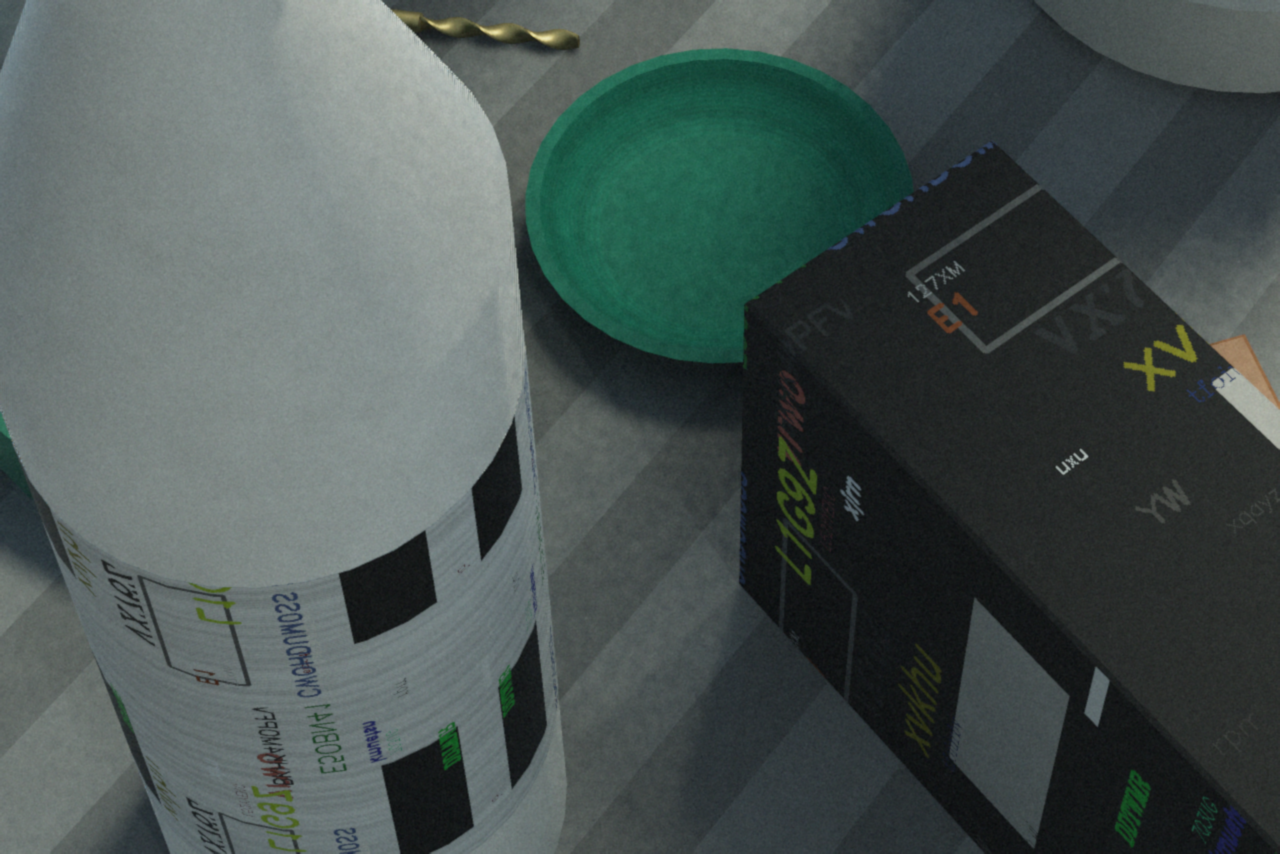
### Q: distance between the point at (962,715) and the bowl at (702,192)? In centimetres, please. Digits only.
15.4

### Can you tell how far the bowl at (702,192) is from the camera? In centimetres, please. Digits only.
62.4

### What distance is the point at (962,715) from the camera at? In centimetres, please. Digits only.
51.6

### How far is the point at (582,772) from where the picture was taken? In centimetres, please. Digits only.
55.7

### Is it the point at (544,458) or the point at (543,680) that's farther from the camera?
point at (544,458)

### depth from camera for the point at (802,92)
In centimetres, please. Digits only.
62.7

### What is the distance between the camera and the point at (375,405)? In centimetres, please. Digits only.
38.0

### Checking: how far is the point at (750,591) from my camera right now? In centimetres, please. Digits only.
57.4

